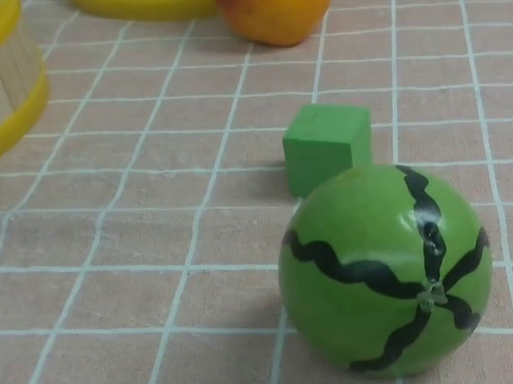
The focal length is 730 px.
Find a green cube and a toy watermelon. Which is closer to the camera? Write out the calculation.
Green cube: pixel (328, 149), depth ≈ 33.7 cm
Toy watermelon: pixel (385, 252), depth ≈ 22.5 cm
Comparison: 22.5 < 33.7
Closer to the camera: toy watermelon
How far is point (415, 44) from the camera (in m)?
0.47
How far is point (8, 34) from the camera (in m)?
0.41
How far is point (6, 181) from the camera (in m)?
0.39
